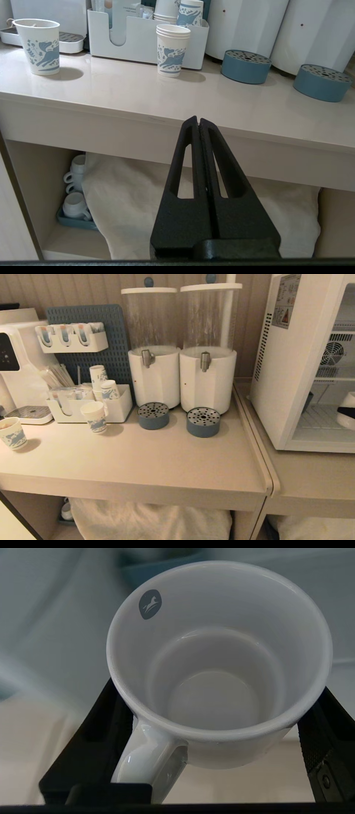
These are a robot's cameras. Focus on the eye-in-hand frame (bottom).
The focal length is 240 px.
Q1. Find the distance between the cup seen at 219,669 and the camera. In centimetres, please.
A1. 13 cm

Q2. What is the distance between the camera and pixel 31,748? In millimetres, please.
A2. 329 mm

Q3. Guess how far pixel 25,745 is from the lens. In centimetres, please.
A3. 33 cm

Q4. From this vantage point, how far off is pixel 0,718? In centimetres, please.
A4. 38 cm

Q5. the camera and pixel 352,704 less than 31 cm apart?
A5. Yes

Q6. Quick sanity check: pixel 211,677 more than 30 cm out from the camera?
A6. No

